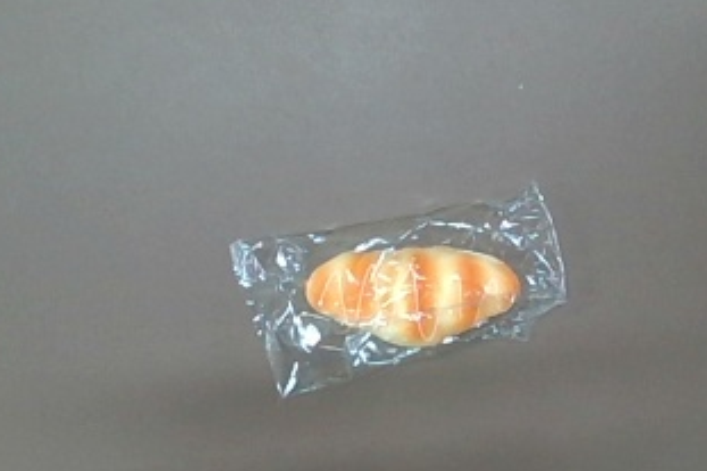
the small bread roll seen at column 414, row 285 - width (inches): 2.4
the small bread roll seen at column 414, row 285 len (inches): 5.2
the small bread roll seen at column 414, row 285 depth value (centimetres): 53.6
